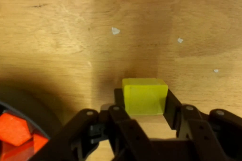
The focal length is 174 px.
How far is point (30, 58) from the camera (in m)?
0.176
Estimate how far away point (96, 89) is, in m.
0.186
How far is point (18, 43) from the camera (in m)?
0.171
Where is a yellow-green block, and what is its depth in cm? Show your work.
Location: (146, 101)
Opposite edges: (123, 96), (166, 96)
Size in pixels = 166 − 123 = 43 px
Physical size ≈ 3.8 cm
Distance = focal length × physical size / size in pixels = 174 × 3.8 / 43 = 15.4 cm
